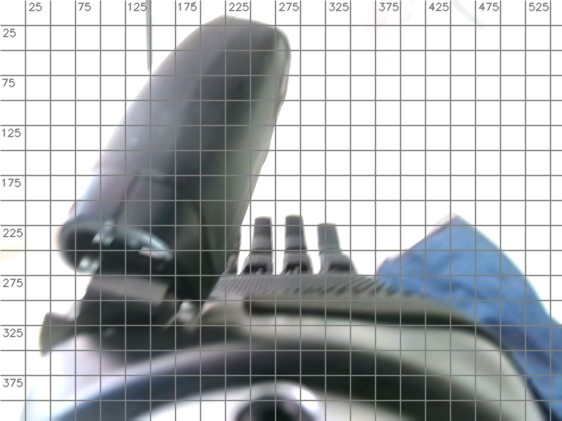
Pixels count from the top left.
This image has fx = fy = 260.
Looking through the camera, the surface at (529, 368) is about 21.7 centimetres away.
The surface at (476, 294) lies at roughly 25.3 centimetres from the camera.
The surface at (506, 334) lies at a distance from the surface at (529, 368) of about 2.8 centimetres.
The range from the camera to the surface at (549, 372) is 20.8 centimetres.
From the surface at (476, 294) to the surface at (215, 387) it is 30.1 centimetres.
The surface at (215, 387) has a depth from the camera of 4.8 centimetres.
